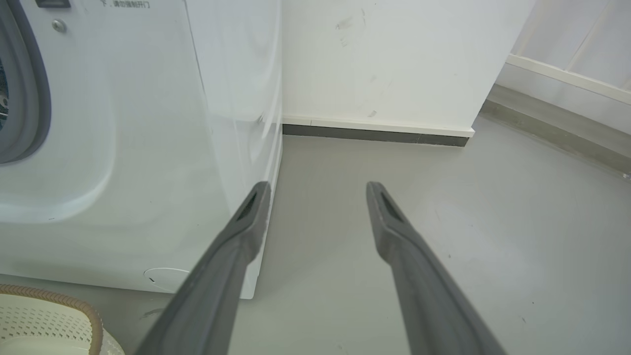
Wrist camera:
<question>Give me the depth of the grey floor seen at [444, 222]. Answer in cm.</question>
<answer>roughly 64.7 cm</answer>
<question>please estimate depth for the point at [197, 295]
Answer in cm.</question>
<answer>roughly 6.2 cm</answer>
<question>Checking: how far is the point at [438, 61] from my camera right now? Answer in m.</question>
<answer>roughly 0.719 m</answer>
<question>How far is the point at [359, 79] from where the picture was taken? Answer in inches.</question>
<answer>roughly 30.4 in</answer>
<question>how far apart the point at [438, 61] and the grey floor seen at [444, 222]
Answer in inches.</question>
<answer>roughly 18.8 in</answer>
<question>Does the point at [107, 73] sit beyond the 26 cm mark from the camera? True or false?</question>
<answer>false</answer>
